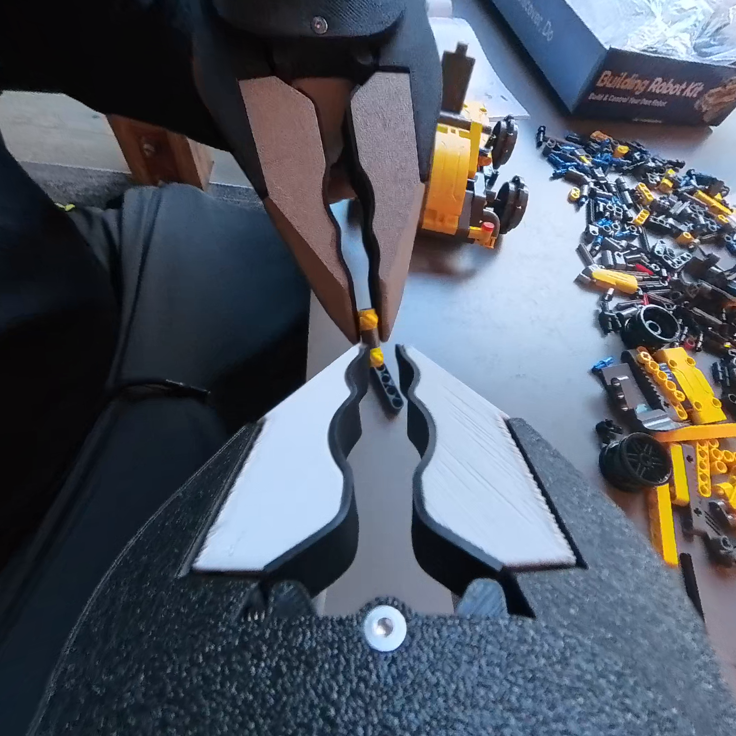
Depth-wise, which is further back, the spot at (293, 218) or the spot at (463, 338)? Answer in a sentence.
Between the spot at (293, 218) and the spot at (463, 338), the more distant from the lens is the spot at (463, 338).
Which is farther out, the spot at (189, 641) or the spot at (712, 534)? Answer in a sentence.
Comparing how far the spot at (189, 641) and the spot at (712, 534) are from the camera, the farther is the spot at (712, 534).
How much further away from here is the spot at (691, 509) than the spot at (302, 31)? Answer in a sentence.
The spot at (691, 509) sits deeper in the scene than the spot at (302, 31), by 2.2 in.
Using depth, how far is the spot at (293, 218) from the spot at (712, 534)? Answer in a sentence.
A straight line from the spot at (293, 218) to the spot at (712, 534) would be 10.8 in long.
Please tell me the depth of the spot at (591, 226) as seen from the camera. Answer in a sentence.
Seen from the camera, the spot at (591, 226) lies at a depth of 12.3 in.
